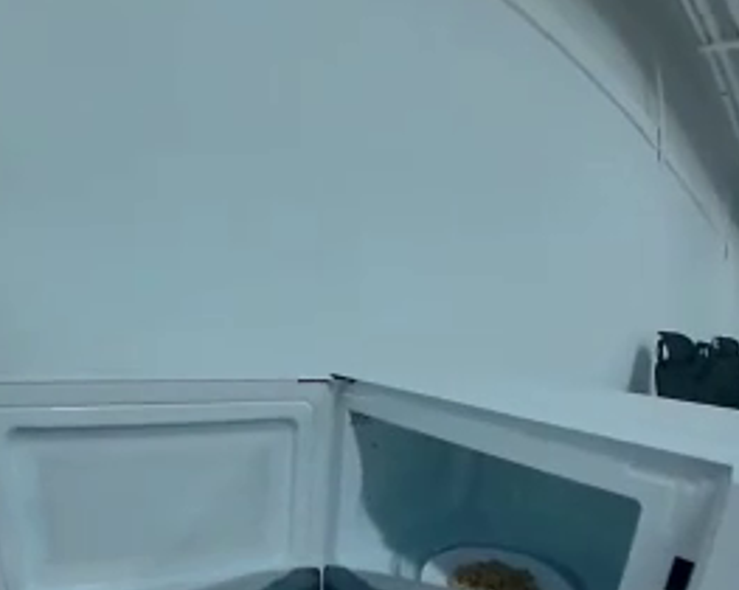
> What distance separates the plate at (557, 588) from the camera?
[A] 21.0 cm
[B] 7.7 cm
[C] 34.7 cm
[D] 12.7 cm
C
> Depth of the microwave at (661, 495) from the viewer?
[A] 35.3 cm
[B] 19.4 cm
B
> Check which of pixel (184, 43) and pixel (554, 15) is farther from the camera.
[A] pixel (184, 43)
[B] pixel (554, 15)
B
